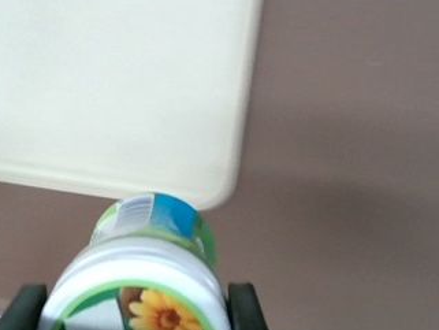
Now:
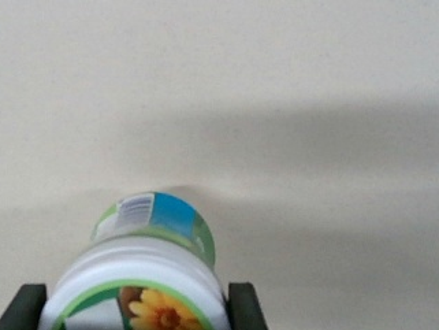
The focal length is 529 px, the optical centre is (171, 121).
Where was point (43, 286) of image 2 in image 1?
on the gripper
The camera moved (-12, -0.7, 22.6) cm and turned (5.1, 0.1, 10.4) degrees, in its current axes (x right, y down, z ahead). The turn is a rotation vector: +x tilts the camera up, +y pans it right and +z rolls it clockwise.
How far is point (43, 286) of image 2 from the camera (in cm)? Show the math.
In image 1: it moves with the camera, so can't triangulate
Depth by eye: about 14.5 cm
